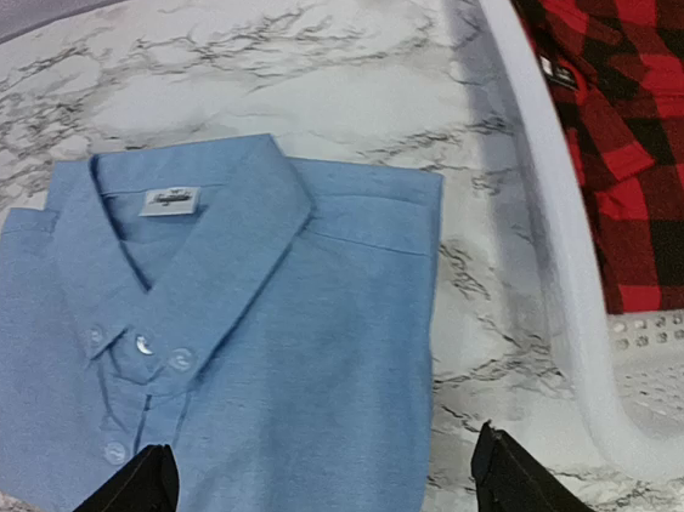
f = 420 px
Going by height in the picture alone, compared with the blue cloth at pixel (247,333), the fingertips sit lower.
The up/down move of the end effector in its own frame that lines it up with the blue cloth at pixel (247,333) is 3 centimetres down.
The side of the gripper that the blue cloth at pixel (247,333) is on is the left.
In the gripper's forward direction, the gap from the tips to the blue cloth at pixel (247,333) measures 10 centimetres.
